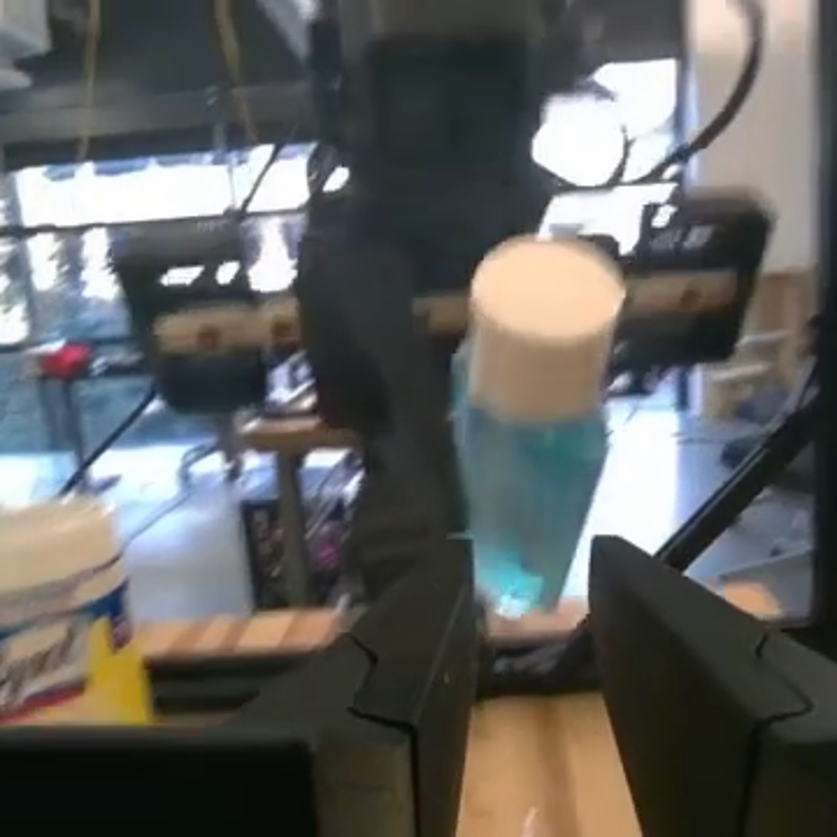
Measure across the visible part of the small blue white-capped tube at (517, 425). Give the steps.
True size ≈ 2.5 cm
Endpoints: (457, 419), (605, 436)
Apparent size = √((605 − 457)² + (436 − 419)²) = 149 px
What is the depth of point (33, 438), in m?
4.73
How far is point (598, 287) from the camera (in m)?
0.11
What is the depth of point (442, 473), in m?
0.17
